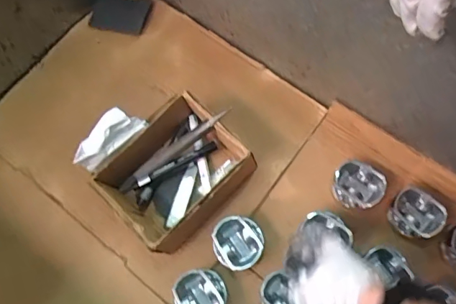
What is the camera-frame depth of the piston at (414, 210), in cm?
67.7
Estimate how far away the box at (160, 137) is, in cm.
68.3
